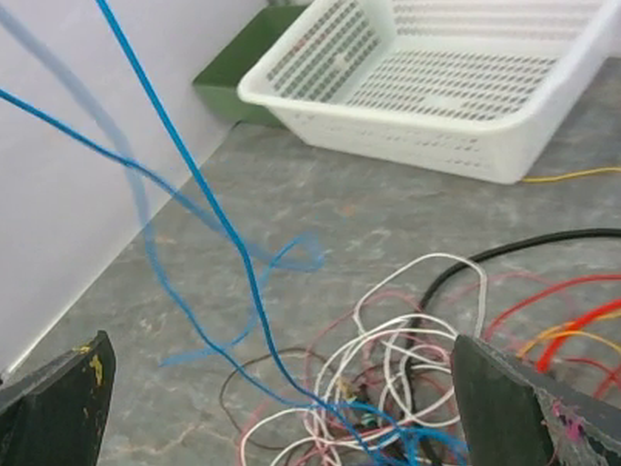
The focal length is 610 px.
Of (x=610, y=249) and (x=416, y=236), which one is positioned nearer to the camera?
(x=610, y=249)

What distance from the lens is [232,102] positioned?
81.6 centimetres

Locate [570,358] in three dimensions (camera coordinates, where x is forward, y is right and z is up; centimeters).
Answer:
(43.1, 18.6, -9.0)

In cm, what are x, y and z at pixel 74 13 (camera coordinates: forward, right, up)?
(72.1, -28.0, 26.1)

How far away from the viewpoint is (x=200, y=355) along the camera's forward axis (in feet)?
1.90

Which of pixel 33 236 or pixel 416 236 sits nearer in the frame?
pixel 416 236

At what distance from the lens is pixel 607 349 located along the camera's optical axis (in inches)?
16.73

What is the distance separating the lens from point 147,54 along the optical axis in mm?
800

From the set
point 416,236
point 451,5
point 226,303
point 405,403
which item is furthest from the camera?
point 451,5

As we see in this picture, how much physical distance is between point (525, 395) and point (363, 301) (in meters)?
0.44

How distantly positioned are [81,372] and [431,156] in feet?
1.61

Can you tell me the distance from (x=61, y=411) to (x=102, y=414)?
26mm

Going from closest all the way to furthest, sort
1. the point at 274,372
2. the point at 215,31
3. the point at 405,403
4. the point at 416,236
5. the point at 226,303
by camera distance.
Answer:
the point at 405,403, the point at 274,372, the point at 416,236, the point at 226,303, the point at 215,31

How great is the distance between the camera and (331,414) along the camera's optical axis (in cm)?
47.7

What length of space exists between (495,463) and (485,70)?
2.064 ft

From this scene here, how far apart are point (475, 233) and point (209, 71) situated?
0.49m

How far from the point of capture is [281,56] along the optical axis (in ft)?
2.32

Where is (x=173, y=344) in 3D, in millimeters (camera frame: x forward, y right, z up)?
(605, -139, -114)

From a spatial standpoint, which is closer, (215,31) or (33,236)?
(33,236)

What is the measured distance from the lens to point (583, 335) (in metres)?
0.44

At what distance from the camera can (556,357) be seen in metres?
0.44

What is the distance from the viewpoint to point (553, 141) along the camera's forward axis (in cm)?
58.1

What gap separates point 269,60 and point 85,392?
0.62 m
